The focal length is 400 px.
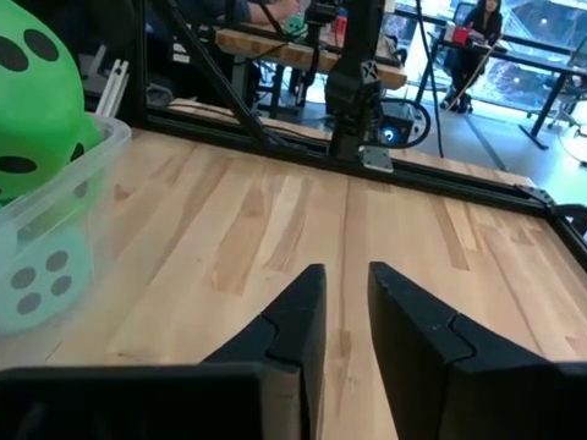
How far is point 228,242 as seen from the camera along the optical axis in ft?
1.517

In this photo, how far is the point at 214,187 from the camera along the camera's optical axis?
56.2 centimetres

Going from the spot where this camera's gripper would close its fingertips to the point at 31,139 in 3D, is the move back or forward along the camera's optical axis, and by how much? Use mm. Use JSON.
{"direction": "forward", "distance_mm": 77}

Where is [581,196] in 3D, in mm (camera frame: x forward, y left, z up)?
(3132, -2376, 197)

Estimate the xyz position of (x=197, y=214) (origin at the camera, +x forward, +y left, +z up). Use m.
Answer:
(0.500, 0.118, 0.007)

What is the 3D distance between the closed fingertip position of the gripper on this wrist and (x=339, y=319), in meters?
0.293

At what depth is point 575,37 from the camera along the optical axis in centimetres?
402.7

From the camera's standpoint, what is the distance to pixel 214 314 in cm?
37.0

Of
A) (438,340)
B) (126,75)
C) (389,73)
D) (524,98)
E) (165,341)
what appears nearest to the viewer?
(438,340)

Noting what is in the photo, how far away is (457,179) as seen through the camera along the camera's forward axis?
0.703 meters

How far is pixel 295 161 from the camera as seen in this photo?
0.673m

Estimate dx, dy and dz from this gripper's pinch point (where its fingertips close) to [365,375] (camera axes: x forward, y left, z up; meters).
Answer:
(0.230, -0.045, -0.116)

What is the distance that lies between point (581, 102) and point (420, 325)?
5.393m

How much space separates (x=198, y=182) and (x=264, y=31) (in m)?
1.310

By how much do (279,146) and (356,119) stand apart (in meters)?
0.136

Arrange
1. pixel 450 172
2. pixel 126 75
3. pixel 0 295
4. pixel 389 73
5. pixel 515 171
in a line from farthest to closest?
1. pixel 515 171
2. pixel 389 73
3. pixel 450 172
4. pixel 126 75
5. pixel 0 295

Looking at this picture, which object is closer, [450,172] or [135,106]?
[135,106]

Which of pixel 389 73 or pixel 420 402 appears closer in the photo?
pixel 420 402

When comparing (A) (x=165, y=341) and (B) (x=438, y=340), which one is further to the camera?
(A) (x=165, y=341)

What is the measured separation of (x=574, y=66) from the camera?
161.03 inches

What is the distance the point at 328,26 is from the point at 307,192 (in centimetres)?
130.7

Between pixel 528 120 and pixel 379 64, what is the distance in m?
3.759

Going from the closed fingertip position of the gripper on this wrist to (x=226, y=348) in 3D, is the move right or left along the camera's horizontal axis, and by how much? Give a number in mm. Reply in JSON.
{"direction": "left", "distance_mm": 27}

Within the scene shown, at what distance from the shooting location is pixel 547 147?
411.2 centimetres

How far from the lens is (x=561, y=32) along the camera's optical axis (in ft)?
13.237

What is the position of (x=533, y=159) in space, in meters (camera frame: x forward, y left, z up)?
(3.681, -2.308, 0.582)

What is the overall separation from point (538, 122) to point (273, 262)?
4.872 m
